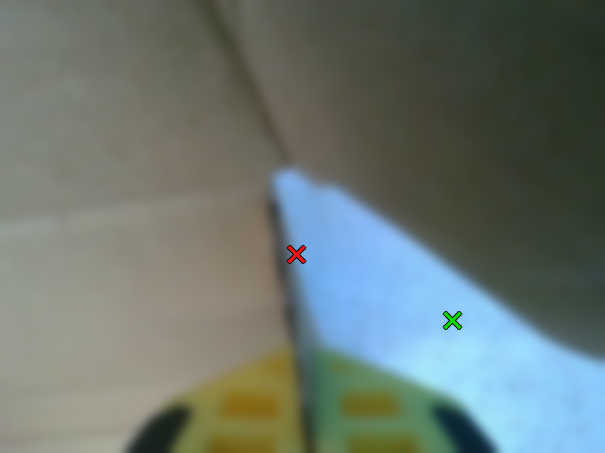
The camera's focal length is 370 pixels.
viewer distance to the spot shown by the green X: 10.3 inches
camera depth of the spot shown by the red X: 11.8 inches
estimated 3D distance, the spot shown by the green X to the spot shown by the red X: 5.0 inches
